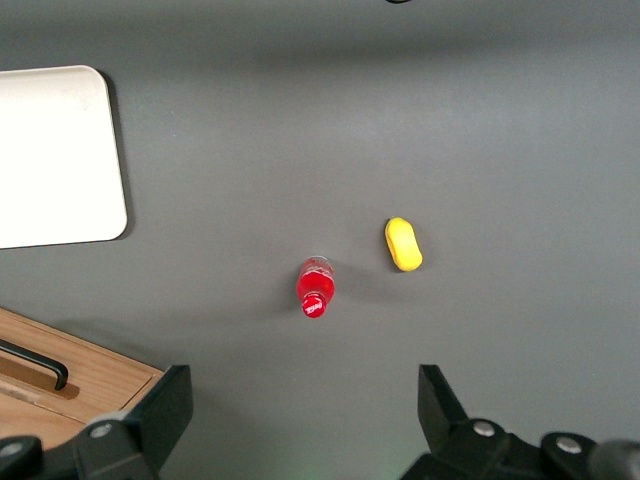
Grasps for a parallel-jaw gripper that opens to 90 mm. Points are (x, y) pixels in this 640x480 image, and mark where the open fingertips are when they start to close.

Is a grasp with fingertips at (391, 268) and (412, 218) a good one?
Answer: Yes

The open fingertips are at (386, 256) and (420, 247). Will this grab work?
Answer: Yes

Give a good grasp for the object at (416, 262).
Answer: [[382, 249], [419, 238]]

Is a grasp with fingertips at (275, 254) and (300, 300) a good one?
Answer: No

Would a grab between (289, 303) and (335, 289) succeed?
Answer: Yes

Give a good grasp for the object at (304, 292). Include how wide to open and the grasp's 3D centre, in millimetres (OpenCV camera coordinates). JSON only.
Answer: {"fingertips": [[286, 292], [340, 295]], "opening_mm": 68, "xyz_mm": [-14, 67, 488]}

